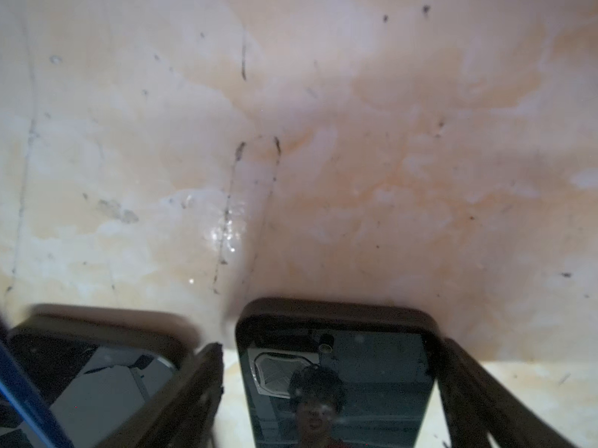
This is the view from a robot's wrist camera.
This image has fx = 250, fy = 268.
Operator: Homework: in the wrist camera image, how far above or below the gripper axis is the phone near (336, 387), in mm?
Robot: 7 millimeters down
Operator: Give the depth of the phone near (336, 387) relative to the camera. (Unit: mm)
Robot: 93 millimeters
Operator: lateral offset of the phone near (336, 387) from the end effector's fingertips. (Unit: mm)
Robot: 3 millimeters to the right
